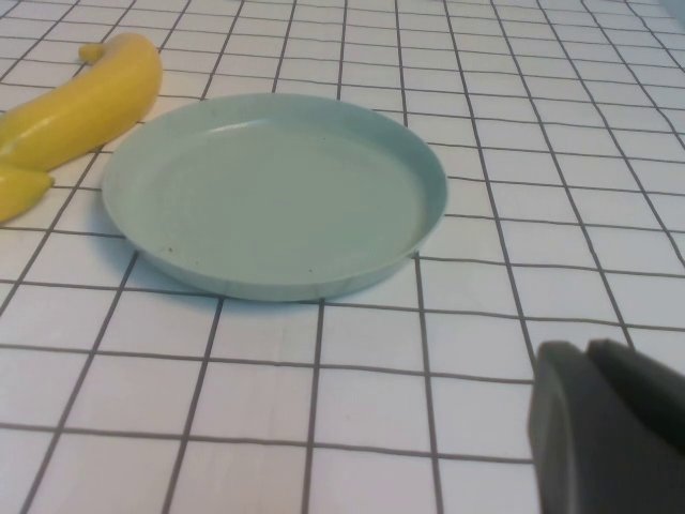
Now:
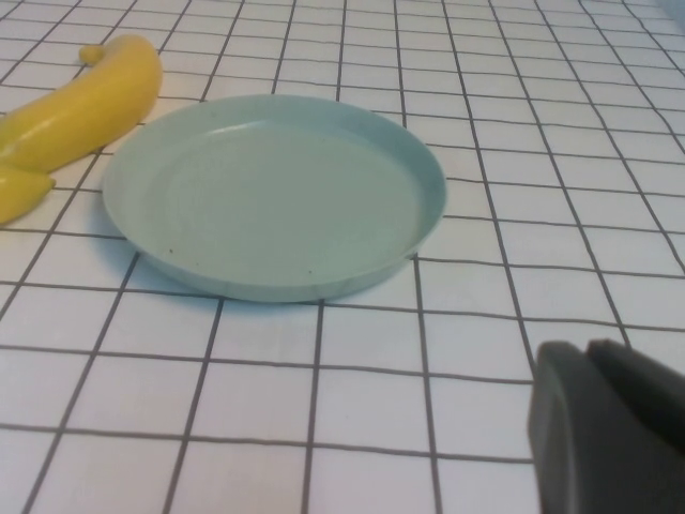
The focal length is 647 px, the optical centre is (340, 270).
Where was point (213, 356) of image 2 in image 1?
[213, 355]
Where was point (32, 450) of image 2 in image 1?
[30, 449]
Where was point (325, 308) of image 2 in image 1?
[326, 308]
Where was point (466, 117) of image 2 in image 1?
[467, 115]
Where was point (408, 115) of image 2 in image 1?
[409, 113]
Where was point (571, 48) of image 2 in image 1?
[573, 47]
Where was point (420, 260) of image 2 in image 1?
[421, 259]
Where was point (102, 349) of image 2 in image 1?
[101, 348]
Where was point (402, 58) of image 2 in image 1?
[404, 57]
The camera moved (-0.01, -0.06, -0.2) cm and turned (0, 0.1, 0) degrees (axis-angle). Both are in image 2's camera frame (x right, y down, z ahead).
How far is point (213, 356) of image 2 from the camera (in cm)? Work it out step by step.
Same point in image 1: (213, 355)
Lens distortion: small
Corrected for the turn = (213, 355) rotated by (0, -0.1, 0) degrees = (212, 355)
Disparity in x = 212 - 213 = -1 px, too small to triangulate
Estimated depth ≈ 29.2 cm
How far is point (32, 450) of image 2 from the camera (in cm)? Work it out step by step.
Same point in image 1: (30, 449)
Lens distortion: small
Corrected for the turn = (30, 449) rotated by (0, -0.1, 0) degrees = (29, 449)
Disparity in x = 29 - 32 = -3 px, too small to triangulate
Estimated depth ≈ 25.2 cm
